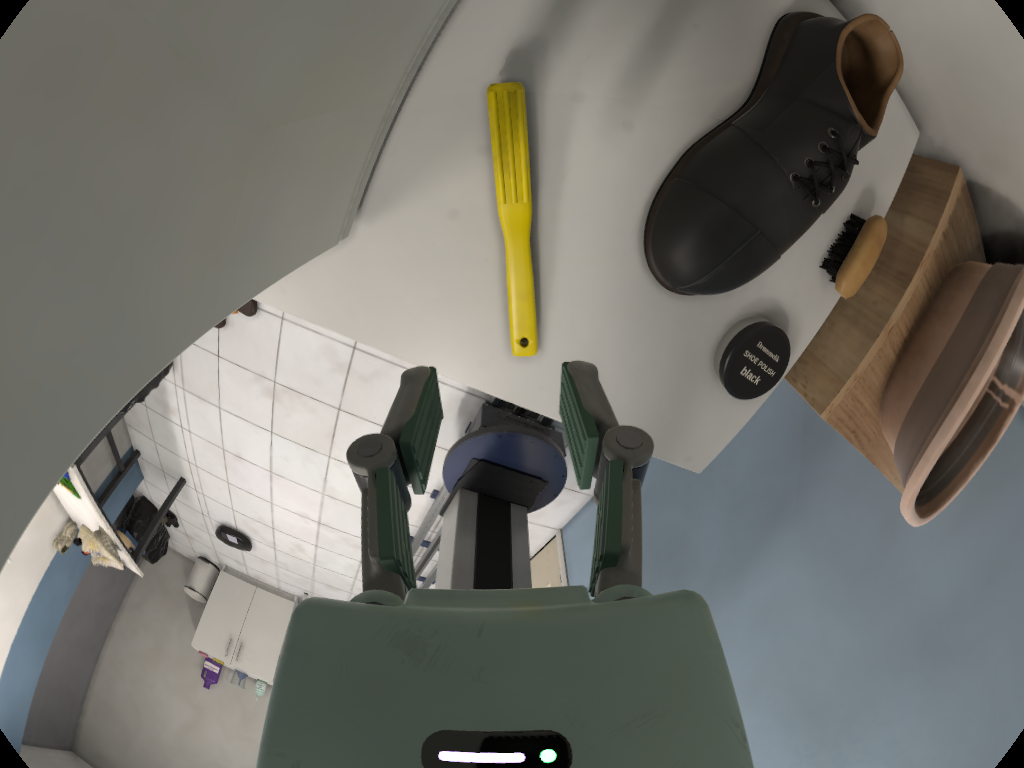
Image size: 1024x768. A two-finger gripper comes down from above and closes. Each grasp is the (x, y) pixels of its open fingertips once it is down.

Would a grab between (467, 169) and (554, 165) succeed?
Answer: Yes

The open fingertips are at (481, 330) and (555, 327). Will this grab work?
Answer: No

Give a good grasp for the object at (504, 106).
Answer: [[485, 236], [547, 231]]

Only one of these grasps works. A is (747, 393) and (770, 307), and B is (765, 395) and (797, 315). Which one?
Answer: A

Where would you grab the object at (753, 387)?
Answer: [[716, 390], [779, 316]]

